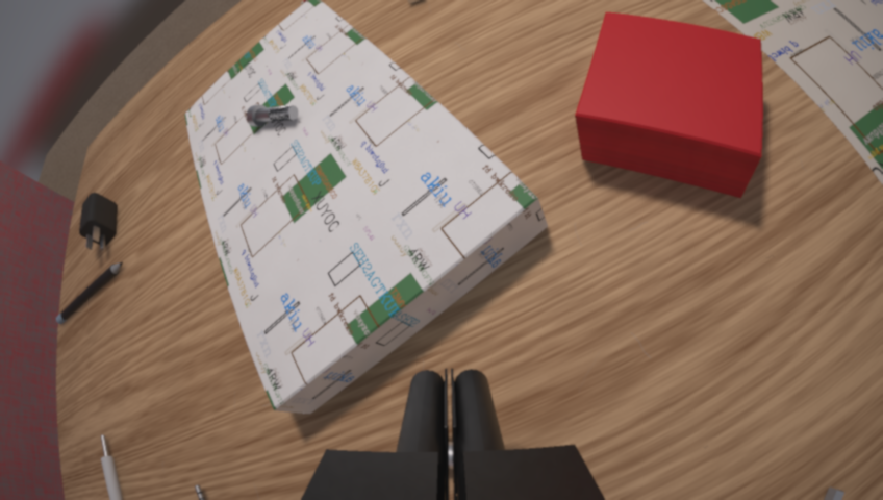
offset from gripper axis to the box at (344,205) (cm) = left 4.4 and up 5.7
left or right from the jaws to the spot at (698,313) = right
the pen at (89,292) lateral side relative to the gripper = left
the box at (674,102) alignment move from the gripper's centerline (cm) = right 8.2 and up 9.5
